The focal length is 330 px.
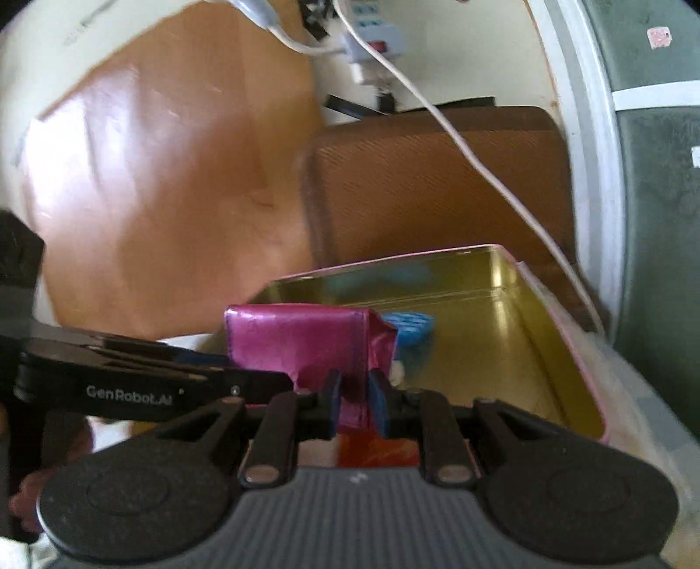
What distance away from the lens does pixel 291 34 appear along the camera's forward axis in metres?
0.318

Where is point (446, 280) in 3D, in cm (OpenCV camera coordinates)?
(11.0, -2.9, 39.2)

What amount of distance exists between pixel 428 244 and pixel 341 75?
252 millimetres

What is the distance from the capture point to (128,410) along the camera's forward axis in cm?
9.6

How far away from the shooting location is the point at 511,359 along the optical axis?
0.883 ft

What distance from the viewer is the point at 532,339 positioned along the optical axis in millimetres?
261

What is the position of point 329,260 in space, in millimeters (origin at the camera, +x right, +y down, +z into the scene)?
(-38, -58, 437)

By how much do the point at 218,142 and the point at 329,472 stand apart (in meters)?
0.452

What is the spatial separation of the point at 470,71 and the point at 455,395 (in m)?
0.397

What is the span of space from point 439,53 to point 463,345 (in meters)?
0.372

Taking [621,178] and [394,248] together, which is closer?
[621,178]

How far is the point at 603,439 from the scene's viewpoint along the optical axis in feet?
0.323

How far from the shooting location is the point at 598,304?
350mm

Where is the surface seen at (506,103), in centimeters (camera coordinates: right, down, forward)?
(20.0, -26.8, 34.4)

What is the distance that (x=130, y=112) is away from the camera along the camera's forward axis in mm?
362

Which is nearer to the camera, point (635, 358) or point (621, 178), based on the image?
point (621, 178)

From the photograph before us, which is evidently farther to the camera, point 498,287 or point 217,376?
point 498,287

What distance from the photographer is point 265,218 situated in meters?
0.434

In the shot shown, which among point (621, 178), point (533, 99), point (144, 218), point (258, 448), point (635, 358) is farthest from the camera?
point (144, 218)

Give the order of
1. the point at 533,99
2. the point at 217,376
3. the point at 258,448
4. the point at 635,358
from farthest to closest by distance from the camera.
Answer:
the point at 533,99 > the point at 635,358 > the point at 217,376 > the point at 258,448

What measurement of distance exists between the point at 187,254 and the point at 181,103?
0.238m

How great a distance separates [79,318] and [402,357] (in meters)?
0.723

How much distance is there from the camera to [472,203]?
1.250 feet
